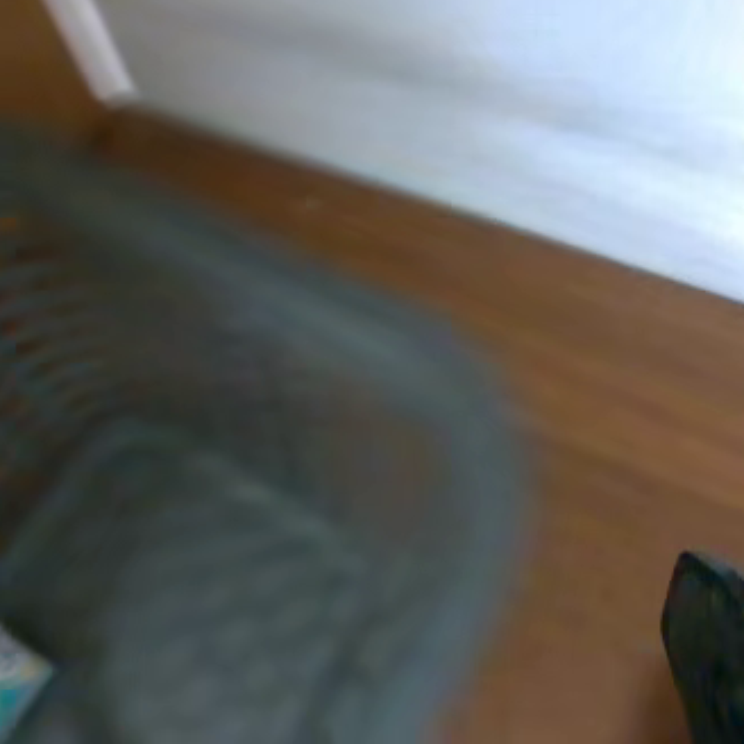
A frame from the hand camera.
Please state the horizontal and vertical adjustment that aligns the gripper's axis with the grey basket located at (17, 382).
Left by 183 mm; down by 156 mm.
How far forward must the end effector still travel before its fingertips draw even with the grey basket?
330 mm.
